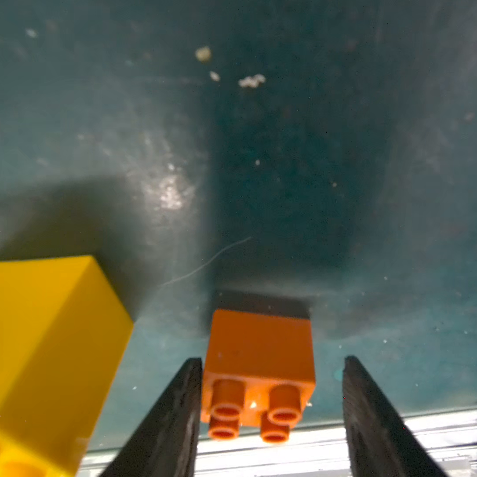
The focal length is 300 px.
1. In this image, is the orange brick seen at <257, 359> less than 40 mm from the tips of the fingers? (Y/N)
Y
